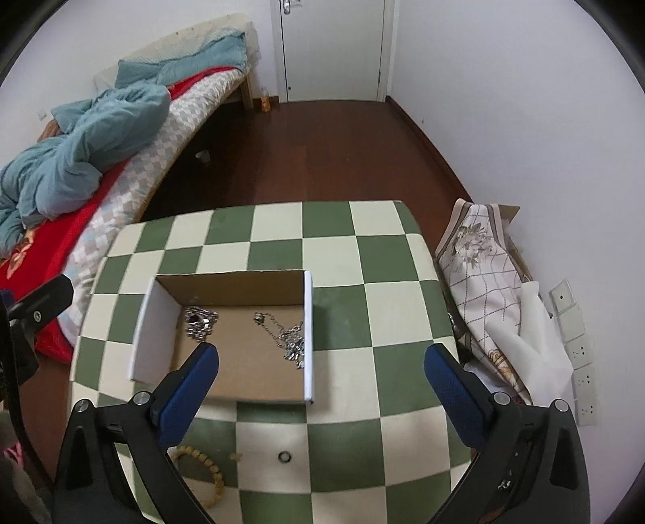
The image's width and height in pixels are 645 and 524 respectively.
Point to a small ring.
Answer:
(284, 456)

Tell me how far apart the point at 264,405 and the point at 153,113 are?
27.69 inches

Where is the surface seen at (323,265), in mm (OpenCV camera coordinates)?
(3, -10, 323)

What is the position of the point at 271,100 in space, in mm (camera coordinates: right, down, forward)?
(-433, -1509, 1746)

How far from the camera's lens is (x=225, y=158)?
128.2 cm

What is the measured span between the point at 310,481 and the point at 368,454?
66mm

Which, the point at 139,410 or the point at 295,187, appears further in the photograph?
the point at 295,187

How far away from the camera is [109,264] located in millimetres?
331

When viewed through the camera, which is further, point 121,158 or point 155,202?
point 155,202

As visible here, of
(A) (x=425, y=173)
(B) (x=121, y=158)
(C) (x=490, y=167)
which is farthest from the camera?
(A) (x=425, y=173)

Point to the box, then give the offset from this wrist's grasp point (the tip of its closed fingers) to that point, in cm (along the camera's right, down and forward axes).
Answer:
(229, 282), offset (-9.6, -2.7, 11.8)

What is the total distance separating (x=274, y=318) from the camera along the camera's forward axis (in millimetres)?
284

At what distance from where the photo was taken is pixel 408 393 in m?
0.235

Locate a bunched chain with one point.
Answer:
[199,321]

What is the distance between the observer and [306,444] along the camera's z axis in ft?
0.683

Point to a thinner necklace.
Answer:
(288, 335)

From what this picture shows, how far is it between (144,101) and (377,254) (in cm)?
67.2

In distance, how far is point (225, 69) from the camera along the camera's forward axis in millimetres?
1096

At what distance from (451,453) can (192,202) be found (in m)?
1.296

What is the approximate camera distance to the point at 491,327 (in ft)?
1.641

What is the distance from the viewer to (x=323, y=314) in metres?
0.287
